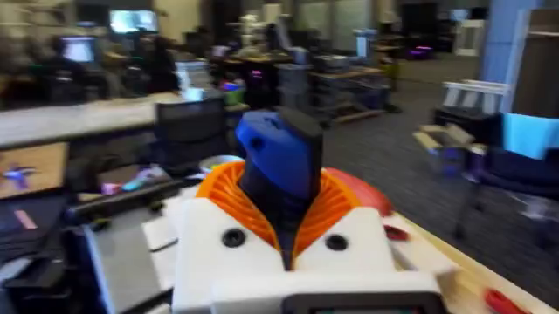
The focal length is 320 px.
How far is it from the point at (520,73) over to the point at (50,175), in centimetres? 254.5 cm
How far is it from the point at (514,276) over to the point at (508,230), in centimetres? 48.3 cm
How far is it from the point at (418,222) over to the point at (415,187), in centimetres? 60.9 cm
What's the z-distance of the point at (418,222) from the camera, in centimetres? 239.9 cm
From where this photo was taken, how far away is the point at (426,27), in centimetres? 605.7 cm
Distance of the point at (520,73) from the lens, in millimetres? 1909 mm
